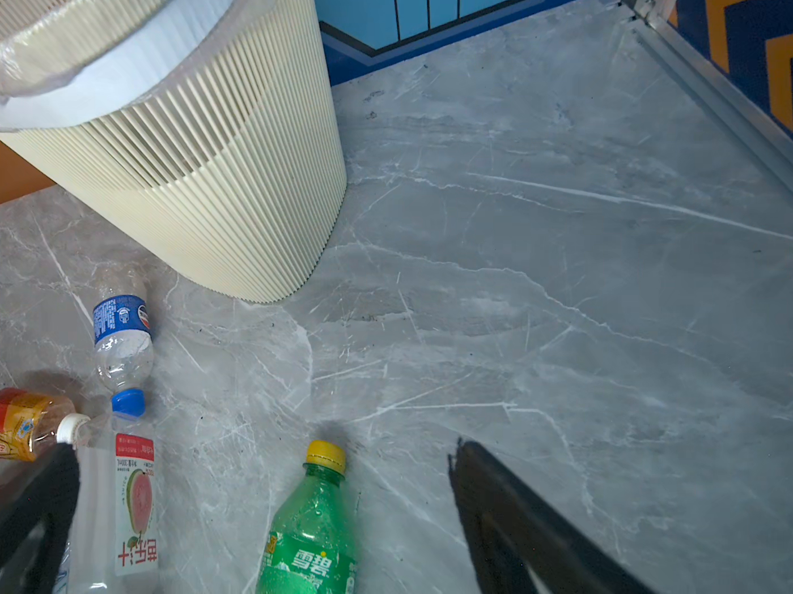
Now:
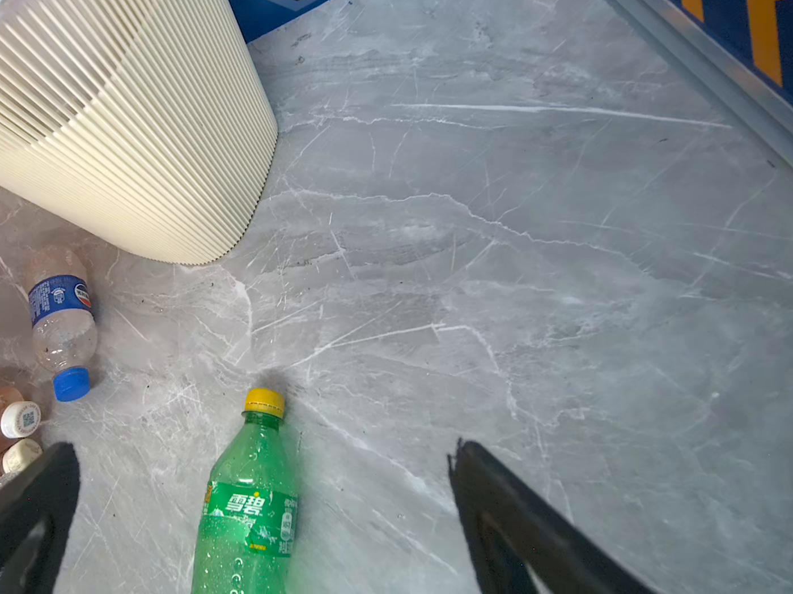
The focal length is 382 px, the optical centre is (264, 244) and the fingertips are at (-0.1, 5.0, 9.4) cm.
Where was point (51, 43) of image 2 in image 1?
[196, 107]
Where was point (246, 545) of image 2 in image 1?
out of view
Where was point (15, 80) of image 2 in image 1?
[160, 137]
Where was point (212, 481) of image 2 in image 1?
[276, 532]
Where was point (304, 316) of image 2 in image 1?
[367, 373]
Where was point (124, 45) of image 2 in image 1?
[249, 108]
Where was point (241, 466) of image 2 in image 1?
[305, 521]
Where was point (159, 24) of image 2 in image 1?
[277, 88]
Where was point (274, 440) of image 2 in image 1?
[336, 497]
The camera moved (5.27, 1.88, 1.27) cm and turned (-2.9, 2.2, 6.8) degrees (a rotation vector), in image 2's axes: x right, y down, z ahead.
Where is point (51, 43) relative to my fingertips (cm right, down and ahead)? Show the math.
In image 1: (196, 107)
Lens distortion: small
With the camera's turn undone = (196, 107) rotated by (2.9, -2.2, -6.8) degrees = (162, 94)
Disparity in x = 162 − 51 = 111 px
Pixels from centre = 162 − 264 = -102 px
Depth = (focal length × move right − pixels from centre × move ahead) / disparity = (382 × 5.27 − (-102) × 1.27) / 111 = (2013.14 − (-129.54)) / 111 = 2142.68 / 111 = 19.3 cm
Right of the camera ≈ -10.8 cm
Down from the camera ≈ -9.5 cm
From the fingertips = (right, down, depth) − fingertips = (-10.8, -9.5, 19.3) − (-0.1, 5.0, 9.4) = (-10.7, -14.5, 9.9) cm
Between the fingers? no
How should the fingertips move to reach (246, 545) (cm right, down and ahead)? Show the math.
In image 1: out of view, so can't triangulate
Depth ≈ 22.4 cm
Right of the camera ≈ -1.0 cm
Down from the camera ≈ 16.6 cm
From the fingertips = (right, down, depth) − fingertips = (-1.0, 16.6, 22.4) − (-0.1, 5.0, 9.4) = (-0.9, 11.6, 13.0) cm
Between the fingers? no
